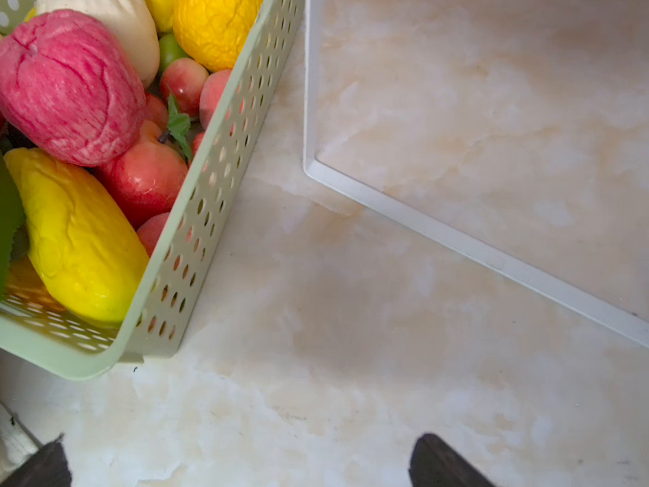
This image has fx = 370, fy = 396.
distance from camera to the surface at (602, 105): 269 mm
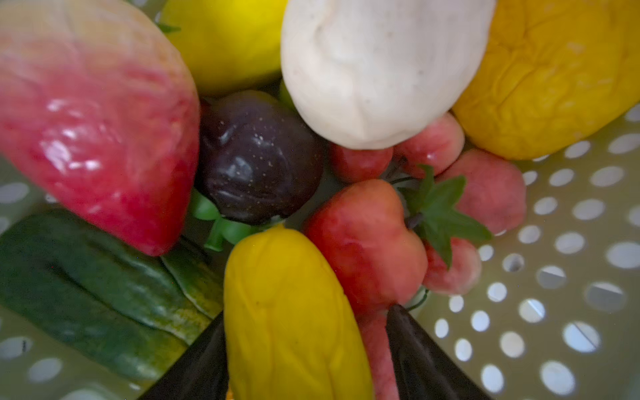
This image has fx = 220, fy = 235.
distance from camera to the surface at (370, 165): 108 mm
